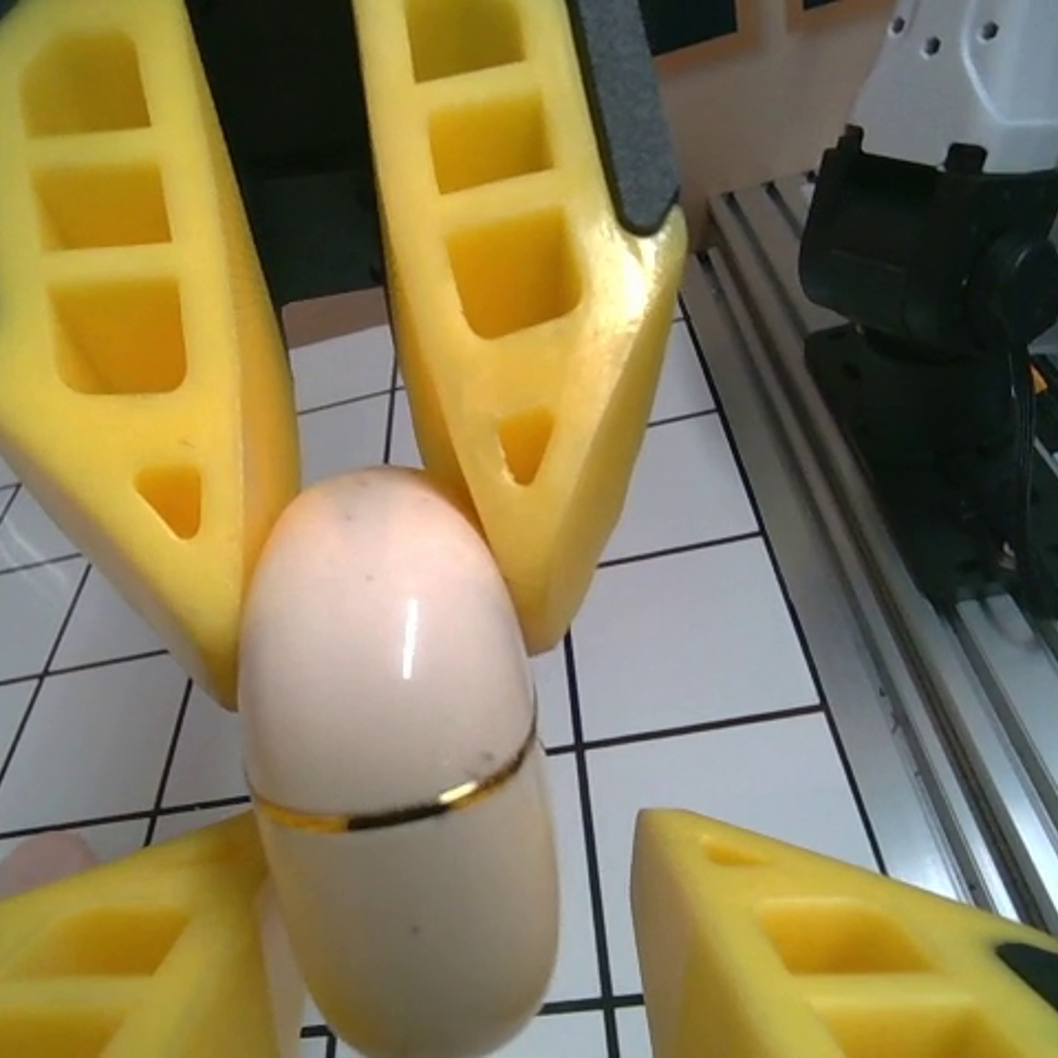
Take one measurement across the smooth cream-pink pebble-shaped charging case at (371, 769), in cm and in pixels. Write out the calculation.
True size ~ 2.1 cm
Opposite edges: (252, 787), (538, 745)
Size in pixels = sqrt((538 - 252)**2 + (787 - 745)**2) = 289 px
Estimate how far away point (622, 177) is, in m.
0.08
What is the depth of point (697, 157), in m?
0.65
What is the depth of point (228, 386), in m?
0.07
